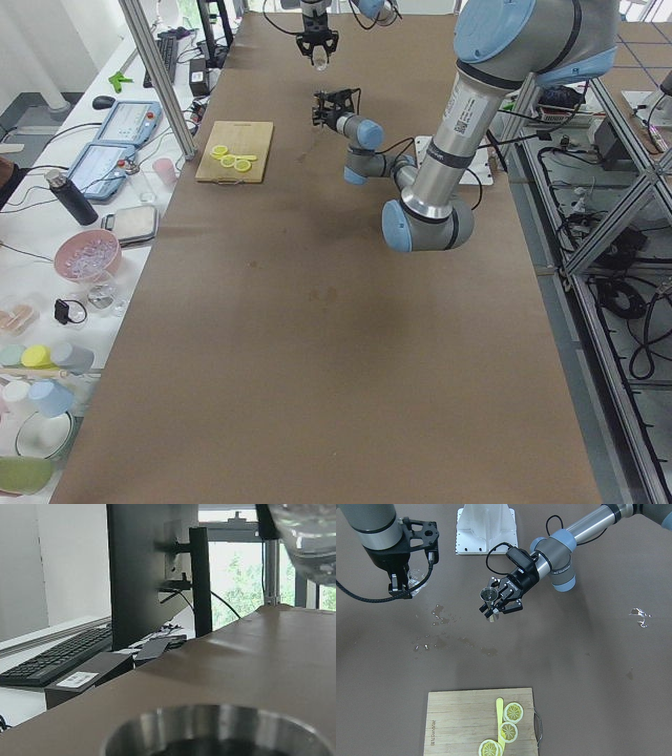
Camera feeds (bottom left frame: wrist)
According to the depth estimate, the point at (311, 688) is 0.81 meters from the camera.
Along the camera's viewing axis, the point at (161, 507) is 1.08 meters out.
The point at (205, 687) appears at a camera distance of 0.84 meters.
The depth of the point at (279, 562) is 1.34 meters.
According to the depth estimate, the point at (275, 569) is 1.34 meters from the camera.
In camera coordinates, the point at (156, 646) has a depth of 1.23 meters.
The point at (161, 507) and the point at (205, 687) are 0.43 meters apart.
